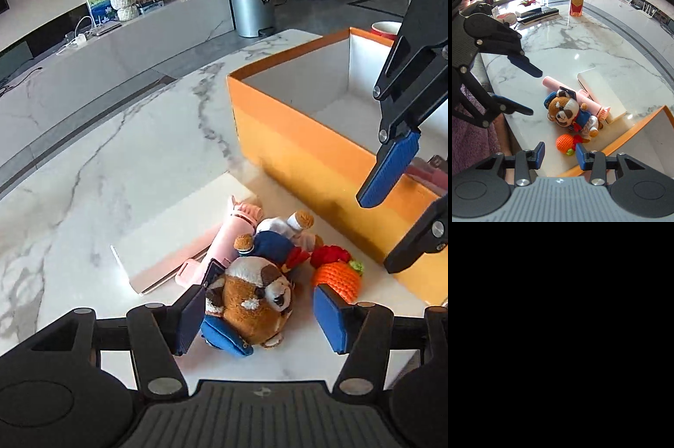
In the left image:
(1) Depth-wise, pixel (21,80) or the blue sailor suit at (270,246): which comes first?
Solution: Should be the blue sailor suit at (270,246).
(2) Say the depth of pixel (362,114).
Solution: Its depth is about 15.5 inches.
(3) What's the spatial distance between pixel (54,100) and the blue sailor suit at (270,246)?
Solution: Around 60.4 inches, point to point.
(4) pixel (321,86) vs pixel (92,12), which is further away
Solution: It's pixel (92,12).
(5) I'd like to know which is nearer the camera: pixel (54,100) or pixel (399,358).
Solution: Pixel (399,358) is in front.
